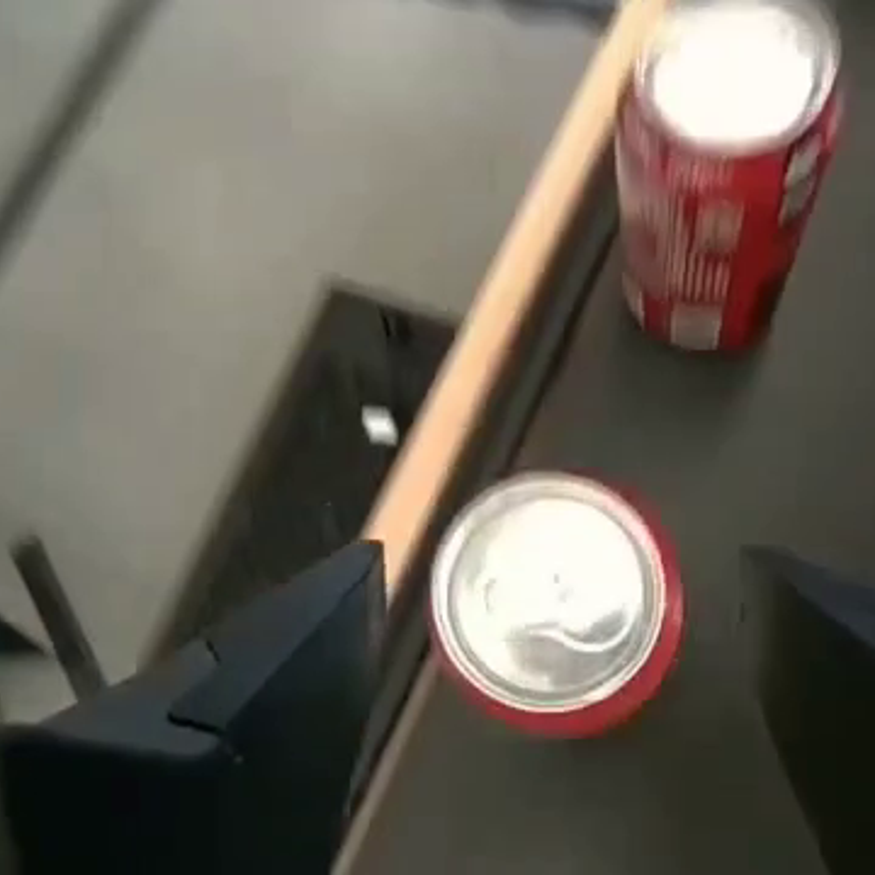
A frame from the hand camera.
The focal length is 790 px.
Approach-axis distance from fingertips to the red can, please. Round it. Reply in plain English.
Measured along the approach axis, the fingertips are short of the red can by 0.07 metres.

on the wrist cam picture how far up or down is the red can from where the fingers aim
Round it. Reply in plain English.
The up/down offset of the red can from the tool axis, in the gripper's frame, is 0.05 metres down.

